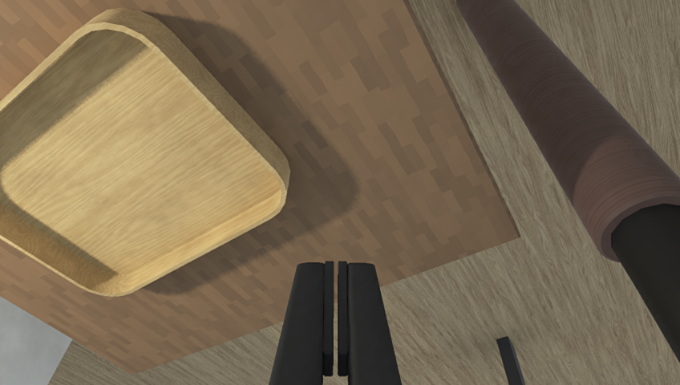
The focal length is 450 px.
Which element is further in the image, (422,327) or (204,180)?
(422,327)

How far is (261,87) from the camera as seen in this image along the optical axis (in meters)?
0.34

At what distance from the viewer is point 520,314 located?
65.20 inches

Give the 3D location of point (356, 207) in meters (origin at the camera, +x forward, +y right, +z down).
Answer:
(0.415, 0.015, 0.014)

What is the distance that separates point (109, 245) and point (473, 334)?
5.183 feet

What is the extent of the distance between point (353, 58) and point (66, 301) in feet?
1.44

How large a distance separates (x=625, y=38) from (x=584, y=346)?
1.28 metres

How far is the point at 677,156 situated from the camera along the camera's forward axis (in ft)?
3.93

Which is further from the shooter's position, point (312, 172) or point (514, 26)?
point (514, 26)

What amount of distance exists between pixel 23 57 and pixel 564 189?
0.50 meters

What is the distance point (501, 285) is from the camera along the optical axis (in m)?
1.55

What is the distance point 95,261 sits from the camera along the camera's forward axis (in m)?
0.47

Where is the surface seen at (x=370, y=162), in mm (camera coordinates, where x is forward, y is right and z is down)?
(382, 26, -26)

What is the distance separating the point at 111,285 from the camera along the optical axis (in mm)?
465

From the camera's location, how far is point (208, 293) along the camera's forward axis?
0.50m

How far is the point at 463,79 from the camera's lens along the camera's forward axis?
42.28 inches

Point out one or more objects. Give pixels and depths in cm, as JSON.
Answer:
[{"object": "tray", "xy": [129, 158], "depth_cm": 38.1}]
